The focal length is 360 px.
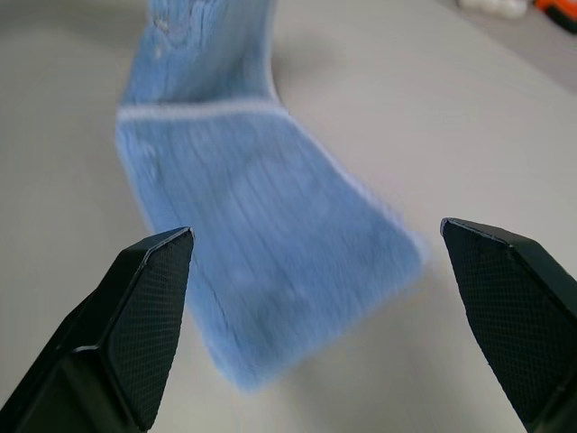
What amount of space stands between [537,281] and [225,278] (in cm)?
14.1

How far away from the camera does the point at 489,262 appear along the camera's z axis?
0.261 feet

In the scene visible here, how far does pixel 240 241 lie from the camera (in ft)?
0.641

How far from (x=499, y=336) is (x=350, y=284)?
0.111 meters

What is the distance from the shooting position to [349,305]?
0.179m

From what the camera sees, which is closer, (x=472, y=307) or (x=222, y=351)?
(x=472, y=307)

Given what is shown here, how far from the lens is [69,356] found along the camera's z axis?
55 millimetres

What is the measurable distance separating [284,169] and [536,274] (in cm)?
17.7

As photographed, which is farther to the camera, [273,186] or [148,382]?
[273,186]

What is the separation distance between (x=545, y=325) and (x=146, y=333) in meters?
0.073

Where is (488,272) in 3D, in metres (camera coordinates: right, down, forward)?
(0.046, 0.013, 0.080)

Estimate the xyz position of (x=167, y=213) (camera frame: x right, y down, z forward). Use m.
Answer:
(-0.066, -0.002, 0.199)

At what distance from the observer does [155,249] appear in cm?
7.7

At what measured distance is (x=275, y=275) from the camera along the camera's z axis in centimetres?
18.7

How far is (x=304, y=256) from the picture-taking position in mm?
195

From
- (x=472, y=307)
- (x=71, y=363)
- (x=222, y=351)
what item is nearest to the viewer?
(x=71, y=363)

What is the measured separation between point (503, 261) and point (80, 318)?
0.082 m

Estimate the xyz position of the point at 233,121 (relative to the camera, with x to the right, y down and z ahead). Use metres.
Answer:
(-0.036, -0.066, 0.248)

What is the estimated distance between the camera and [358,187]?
0.237 m

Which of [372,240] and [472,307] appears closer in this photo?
[472,307]

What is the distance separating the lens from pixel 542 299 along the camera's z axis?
63 millimetres

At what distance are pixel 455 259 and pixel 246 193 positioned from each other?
0.139m

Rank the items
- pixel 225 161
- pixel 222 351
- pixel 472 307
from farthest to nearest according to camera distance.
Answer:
pixel 225 161
pixel 222 351
pixel 472 307
